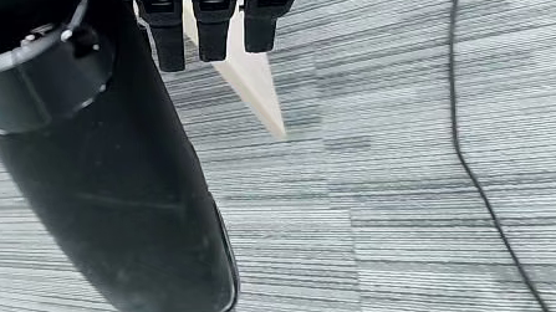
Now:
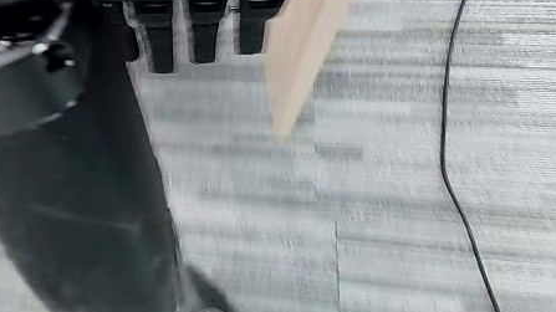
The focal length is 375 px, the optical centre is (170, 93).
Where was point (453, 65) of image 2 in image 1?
[457, 41]
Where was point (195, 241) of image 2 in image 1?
hidden
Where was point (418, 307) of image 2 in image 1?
[446, 288]
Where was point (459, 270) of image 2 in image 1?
[486, 242]
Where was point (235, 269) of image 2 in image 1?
[261, 262]
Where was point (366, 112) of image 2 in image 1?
[369, 103]
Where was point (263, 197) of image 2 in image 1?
[280, 194]
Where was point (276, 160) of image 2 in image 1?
[289, 160]
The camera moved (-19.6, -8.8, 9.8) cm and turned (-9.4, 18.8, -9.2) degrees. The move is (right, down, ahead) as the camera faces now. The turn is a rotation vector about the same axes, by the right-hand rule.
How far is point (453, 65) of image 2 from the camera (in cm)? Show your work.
Same point in image 1: (457, 41)
Lens distortion: small
With the camera's turn undone = (457, 41) rotated by (9.4, -18.8, 9.2) degrees = (309, 22)
Disparity in x = 309 - 453 = -144 px
Pixels from centre = 309 - 170 = 139 px
Depth = (focal length * move right - pixels from centre * move ahead) / disparity = (375 * (-19.6) - 139 * 9.8) / (-144) = (-7350 - 1362.2) / (-144) = -8712.2 / (-144) = 60.5 cm
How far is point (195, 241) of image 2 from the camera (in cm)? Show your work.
Same point in image 1: hidden, so can't triangulate
Depth by eye: about 57.7 cm
